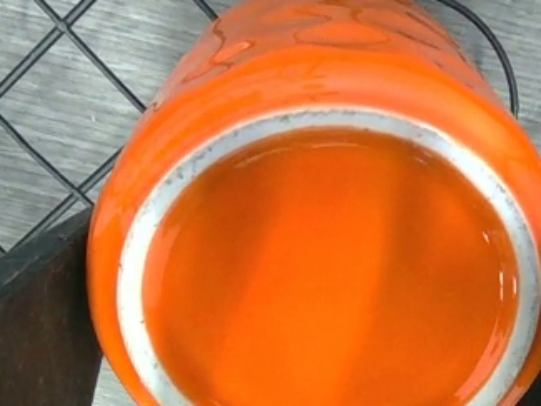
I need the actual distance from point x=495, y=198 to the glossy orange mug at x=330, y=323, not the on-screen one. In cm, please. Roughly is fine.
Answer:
3
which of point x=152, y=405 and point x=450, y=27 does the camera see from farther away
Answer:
point x=450, y=27
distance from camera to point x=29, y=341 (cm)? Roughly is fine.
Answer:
11
